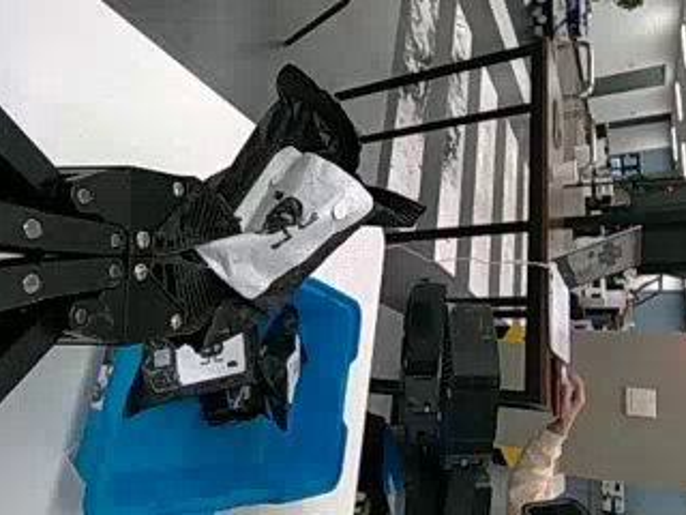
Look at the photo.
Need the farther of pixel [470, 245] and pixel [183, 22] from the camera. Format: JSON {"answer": "pixel [470, 245]"}
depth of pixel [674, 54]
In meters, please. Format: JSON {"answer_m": 7.70}
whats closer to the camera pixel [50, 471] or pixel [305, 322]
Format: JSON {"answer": "pixel [50, 471]"}
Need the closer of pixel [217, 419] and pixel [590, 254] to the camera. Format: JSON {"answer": "pixel [217, 419]"}
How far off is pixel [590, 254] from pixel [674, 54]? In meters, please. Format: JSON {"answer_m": 9.02}
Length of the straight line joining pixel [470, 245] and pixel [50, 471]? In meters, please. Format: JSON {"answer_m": 3.66}
